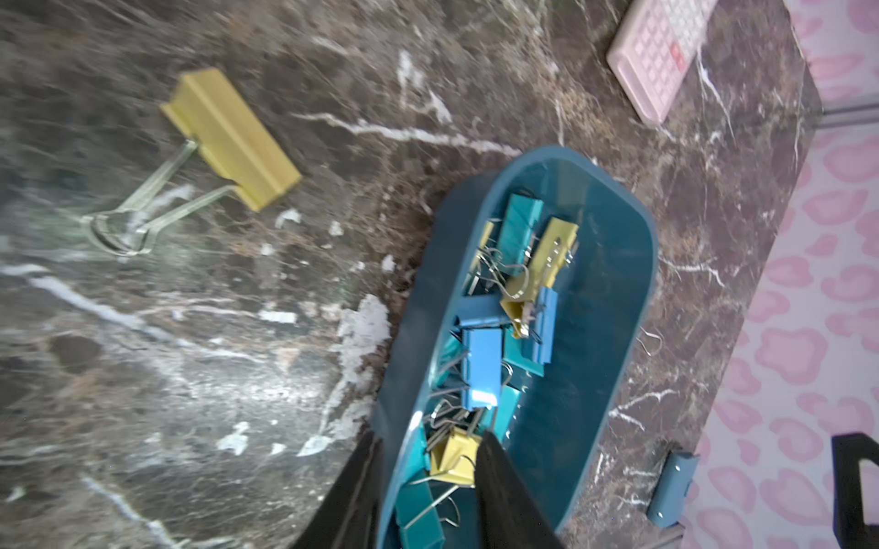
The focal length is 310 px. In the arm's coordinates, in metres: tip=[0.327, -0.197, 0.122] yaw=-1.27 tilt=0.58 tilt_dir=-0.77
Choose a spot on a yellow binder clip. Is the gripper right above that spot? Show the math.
Yellow binder clip: at (206, 109)
Spot straight below the gripper: (339, 330)
Gap right in the image ≈ -0.052 m
Gap up in the image ≈ 0.104 m
Image right, in the arm's axes = (cos(yaw), sin(yaw)) = (cos(-1.27), sin(-1.27)) = (0.296, -0.955)
Image up, in the arm's axes = (-sin(yaw), cos(yaw)) = (0.955, 0.296)
Move = gap right × image right + gap up × image up = -0.052 × (0.296, -0.955) + 0.104 × (0.955, 0.296) = (0.084, 0.080) m
Goal = tip + move = (0.327, -0.197) + (0.084, 0.080) = (0.411, -0.117) m
Length of the move = √(0.084² + 0.080²) = 0.116 m
Lined up (within 0.02 m)? 0.116 ≥ 0.02, so no
